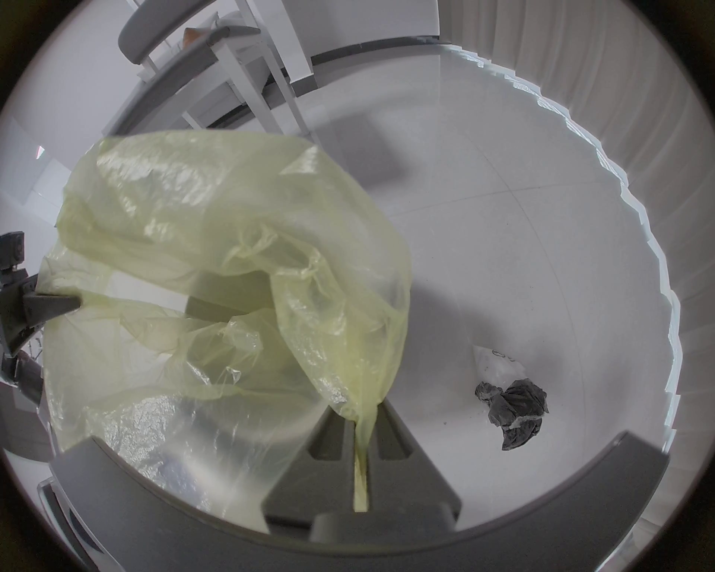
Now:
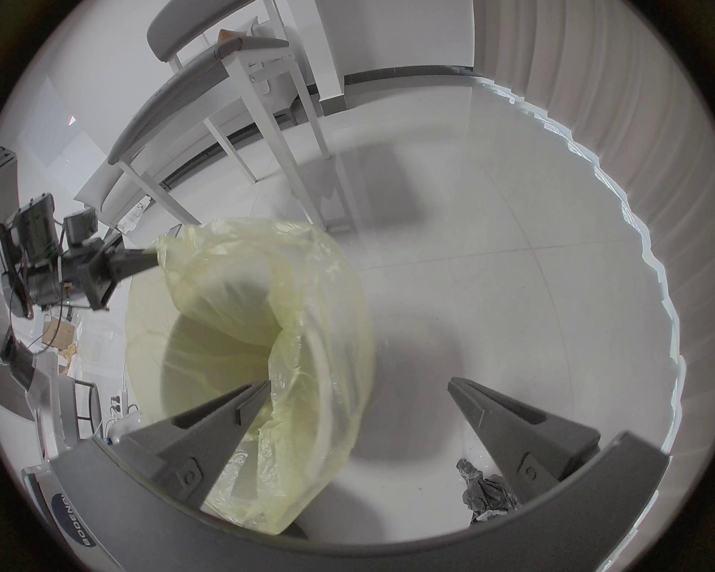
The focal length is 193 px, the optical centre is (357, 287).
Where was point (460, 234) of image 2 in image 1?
[442, 184]
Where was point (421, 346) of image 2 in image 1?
[421, 284]
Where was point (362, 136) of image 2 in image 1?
[337, 110]
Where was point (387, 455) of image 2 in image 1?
[406, 393]
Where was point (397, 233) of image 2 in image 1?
[384, 190]
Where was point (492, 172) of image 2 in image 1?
[466, 129]
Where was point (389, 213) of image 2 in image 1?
[373, 174]
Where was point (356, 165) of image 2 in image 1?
[336, 136]
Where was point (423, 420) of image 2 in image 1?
[434, 352]
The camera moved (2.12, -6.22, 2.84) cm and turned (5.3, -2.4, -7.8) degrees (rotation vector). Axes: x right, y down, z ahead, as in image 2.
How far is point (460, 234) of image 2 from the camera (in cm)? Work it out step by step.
In image 1: (442, 184)
Lens distortion: too large to triangulate
Depth ~ 41.0 cm
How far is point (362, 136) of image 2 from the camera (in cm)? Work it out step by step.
In image 1: (337, 110)
Lens distortion: too large to triangulate
Depth ~ 67.3 cm
